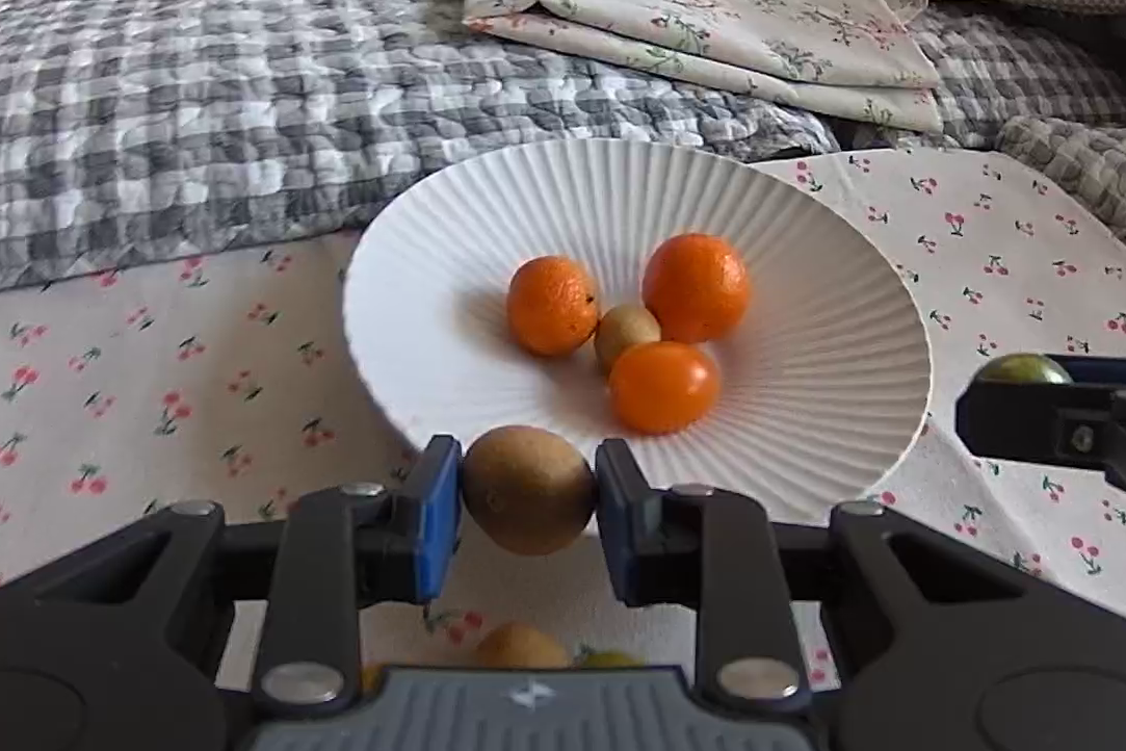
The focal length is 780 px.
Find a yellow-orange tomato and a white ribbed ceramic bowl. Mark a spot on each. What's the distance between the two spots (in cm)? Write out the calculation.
Yellow-orange tomato: pixel (663, 388), depth: about 26.1 cm
White ribbed ceramic bowl: pixel (826, 373), depth: about 27.5 cm
Gap in the image plane: about 6.6 cm
Depth gap = 27.5 - 26.1 = 1.4 cm
Distance = sqrt(gap in the image plane^2 + depth gap^2) = sqrt(6.6^2 + 1.4^2) = 6.7 cm
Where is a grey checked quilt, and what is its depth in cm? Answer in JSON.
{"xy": [114, 97], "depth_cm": 33.8}
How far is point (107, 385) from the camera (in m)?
0.272
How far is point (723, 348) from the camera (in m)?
0.304
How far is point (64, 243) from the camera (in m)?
0.309
